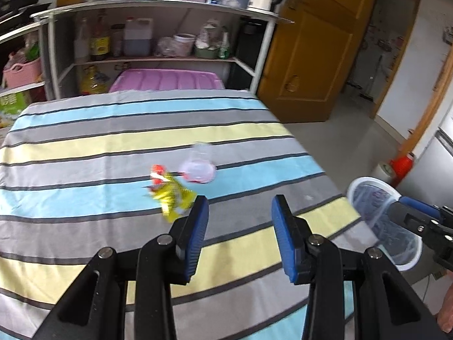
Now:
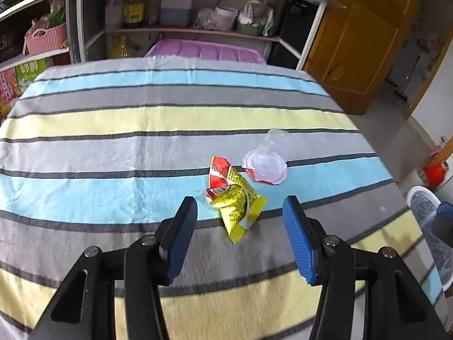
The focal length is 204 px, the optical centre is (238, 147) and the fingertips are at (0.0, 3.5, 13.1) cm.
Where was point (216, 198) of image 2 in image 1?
[157, 192]
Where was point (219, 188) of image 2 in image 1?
[157, 185]
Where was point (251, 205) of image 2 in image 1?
[183, 197]
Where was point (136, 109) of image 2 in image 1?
[104, 136]
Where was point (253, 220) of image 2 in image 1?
[187, 208]
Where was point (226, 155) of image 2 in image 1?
[167, 164]
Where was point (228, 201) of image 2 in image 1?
[164, 193]
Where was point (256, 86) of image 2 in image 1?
[198, 109]
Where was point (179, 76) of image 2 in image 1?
[136, 107]
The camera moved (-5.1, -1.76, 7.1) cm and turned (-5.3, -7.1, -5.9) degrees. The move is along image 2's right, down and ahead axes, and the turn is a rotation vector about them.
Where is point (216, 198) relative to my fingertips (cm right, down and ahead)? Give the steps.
Match in image 1: (157, 192)
Lens distortion: too large to triangulate
Depth ≈ 14.9 cm
Right of the camera = (x - centre x) * depth / focal length = (216 - 238) * 14.9 / 204 = -1.6 cm
Down from the camera = (y - centre y) * depth / focal length = (198 - 147) * 14.9 / 204 = 3.7 cm
Offset = (right, down, depth) - fingertips = (-1.6, 3.7, 14.9) - (0.0, 3.5, 13.1) = (-1.6, 0.2, 1.8) cm
Between the fingers? no
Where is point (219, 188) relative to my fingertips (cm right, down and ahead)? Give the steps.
Match in image 1: (157, 185)
Lens distortion: too large to triangulate
Depth ≈ 15.1 cm
Right of the camera = (x - centre x) * depth / focal length = (219 - 238) * 15.1 / 204 = -1.4 cm
Down from the camera = (y - centre y) * depth / focal length = (188 - 147) * 15.1 / 204 = 3.0 cm
Offset = (right, down, depth) - fingertips = (-1.4, 3.0, 15.1) - (0.0, 3.5, 13.1) = (-1.4, -0.5, 2.0) cm
Between the fingers? no
